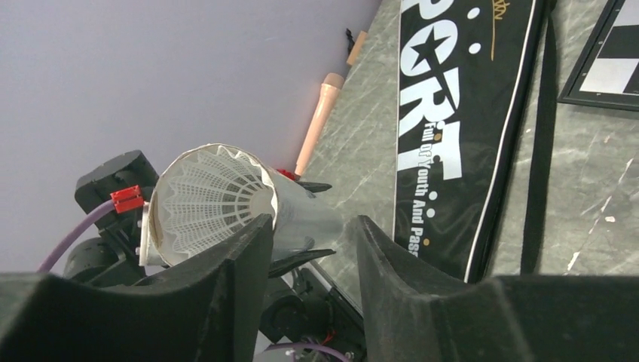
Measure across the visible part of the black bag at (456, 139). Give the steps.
Physical size: about 20.7 cm
Edge pixels: (398, 138), (552, 142)
Apparent size = sqrt((552 - 398)^2 + (142 - 138)^2) = 154 px
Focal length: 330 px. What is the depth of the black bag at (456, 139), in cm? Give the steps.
Distance = focal length * physical size / apparent size = 330 * 20.7 / 154 = 44.4 cm
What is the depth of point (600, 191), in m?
0.319
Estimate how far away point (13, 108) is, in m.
0.472
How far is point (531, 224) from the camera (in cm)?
35.5
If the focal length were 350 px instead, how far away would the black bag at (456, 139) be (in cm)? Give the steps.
Distance = focal length * physical size / apparent size = 350 * 20.7 / 154 = 47.0 cm
